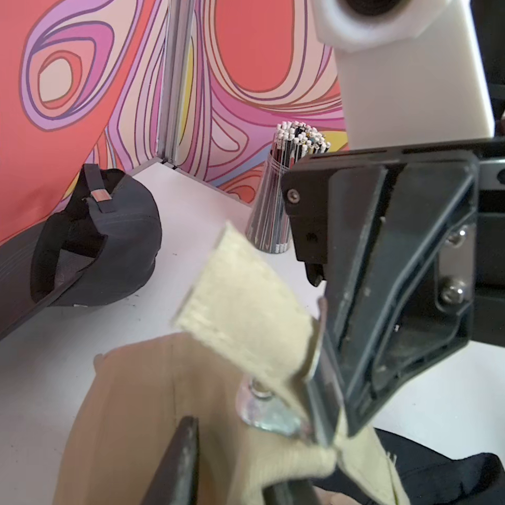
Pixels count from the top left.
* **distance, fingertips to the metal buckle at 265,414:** 0.03 metres.
